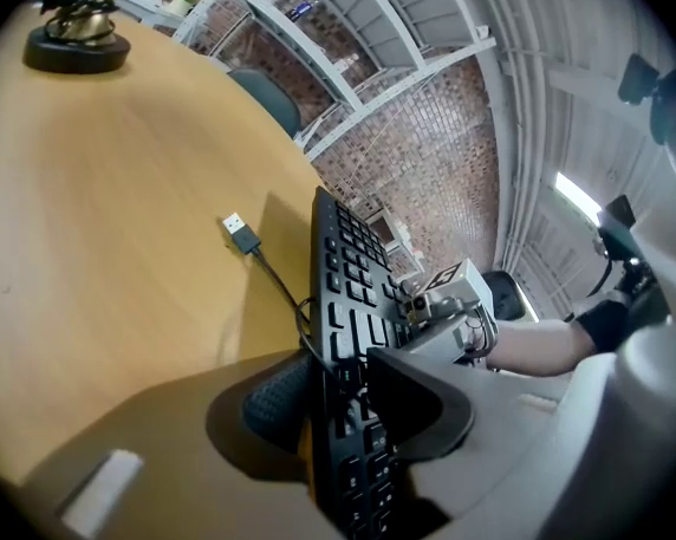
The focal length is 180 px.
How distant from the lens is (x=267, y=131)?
28.5cm

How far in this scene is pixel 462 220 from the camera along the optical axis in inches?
90.34

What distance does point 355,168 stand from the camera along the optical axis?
1.558 metres

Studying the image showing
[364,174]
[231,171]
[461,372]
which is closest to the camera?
[461,372]

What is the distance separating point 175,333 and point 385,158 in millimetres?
1896

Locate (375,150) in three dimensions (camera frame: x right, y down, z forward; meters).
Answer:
(0.349, -1.100, 1.438)

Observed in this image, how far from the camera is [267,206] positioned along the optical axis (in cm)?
18.1

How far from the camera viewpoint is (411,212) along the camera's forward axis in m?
2.086

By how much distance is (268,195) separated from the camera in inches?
7.57

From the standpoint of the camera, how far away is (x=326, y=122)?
3.875 ft

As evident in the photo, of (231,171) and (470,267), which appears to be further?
(470,267)

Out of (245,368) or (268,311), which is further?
(268,311)

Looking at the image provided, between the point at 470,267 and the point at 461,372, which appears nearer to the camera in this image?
the point at 461,372

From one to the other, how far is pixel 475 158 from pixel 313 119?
1.814 m

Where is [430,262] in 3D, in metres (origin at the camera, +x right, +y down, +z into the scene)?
(1.692, -0.120, 3.058)

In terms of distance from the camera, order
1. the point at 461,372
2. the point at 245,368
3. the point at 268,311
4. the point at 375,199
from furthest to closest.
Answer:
the point at 375,199 > the point at 268,311 > the point at 245,368 > the point at 461,372

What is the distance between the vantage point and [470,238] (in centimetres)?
266.1

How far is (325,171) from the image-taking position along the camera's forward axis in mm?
1544

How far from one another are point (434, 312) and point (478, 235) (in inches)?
135.42

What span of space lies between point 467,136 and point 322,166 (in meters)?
1.555

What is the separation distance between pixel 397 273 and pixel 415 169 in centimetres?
202.8

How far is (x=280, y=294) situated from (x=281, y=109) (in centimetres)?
81.4

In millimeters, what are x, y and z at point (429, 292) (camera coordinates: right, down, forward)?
(119, 30, 218)
